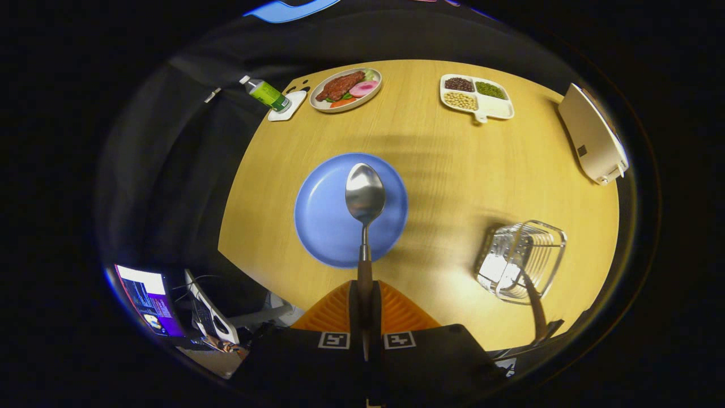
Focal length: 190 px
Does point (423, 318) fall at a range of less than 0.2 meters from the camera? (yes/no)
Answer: Yes
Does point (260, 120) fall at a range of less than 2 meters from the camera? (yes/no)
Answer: Yes
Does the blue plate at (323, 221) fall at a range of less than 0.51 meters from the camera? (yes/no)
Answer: Yes
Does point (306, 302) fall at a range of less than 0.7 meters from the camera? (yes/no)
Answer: Yes
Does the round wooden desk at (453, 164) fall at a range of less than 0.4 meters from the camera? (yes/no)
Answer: Yes
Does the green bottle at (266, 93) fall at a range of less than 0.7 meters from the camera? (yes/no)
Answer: Yes
